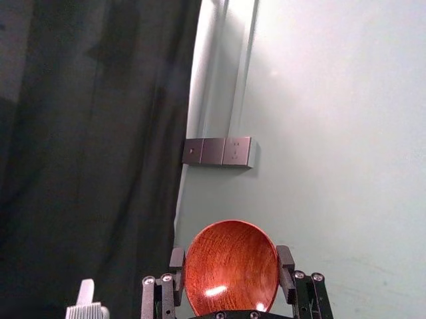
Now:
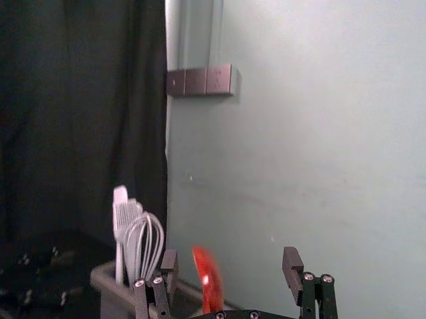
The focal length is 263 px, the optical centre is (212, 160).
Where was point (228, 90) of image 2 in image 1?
[246, 163]
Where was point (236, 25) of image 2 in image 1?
[257, 99]
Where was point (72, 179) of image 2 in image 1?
[68, 246]
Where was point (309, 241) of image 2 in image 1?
out of view
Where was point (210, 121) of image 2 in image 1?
[225, 194]
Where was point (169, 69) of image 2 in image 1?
[188, 138]
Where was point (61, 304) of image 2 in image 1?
out of view
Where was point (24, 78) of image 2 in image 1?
[41, 138]
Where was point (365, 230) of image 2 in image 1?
out of view
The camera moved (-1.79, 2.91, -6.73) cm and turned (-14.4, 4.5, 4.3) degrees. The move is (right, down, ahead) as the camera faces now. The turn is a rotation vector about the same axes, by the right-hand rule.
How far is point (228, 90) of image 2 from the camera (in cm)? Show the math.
Match in image 1: (246, 163)
Lens distortion: small
Corrected for the turn = (246, 163) rotated by (14.4, -4.5, -4.3) degrees = (223, 94)
Shift in x = 223 - 228 = -5 px, too small to triangulate
Estimated depth: about 79.9 cm
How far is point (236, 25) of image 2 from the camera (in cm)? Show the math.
Match in image 1: (257, 99)
Lens distortion: small
Corrected for the turn = (257, 99) rotated by (14.4, -4.5, -4.3) degrees = (232, 22)
Shift in x = 232 - 236 = -4 px, too small to triangulate
Estimated depth: about 81.6 cm
